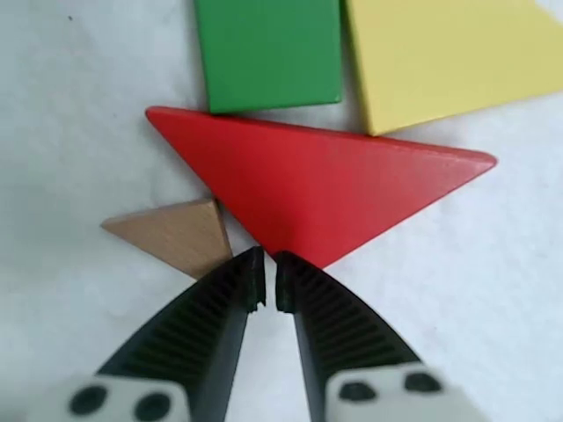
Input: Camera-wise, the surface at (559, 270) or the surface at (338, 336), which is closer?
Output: The surface at (338, 336), I think.
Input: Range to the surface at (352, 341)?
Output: Close to 8.7 centimetres.
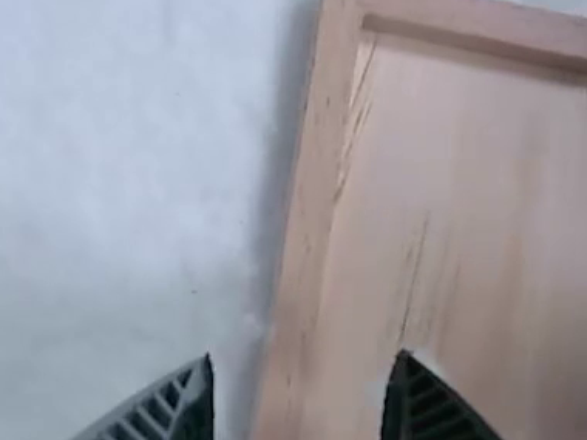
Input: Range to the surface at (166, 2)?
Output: Close to 15.2 centimetres.
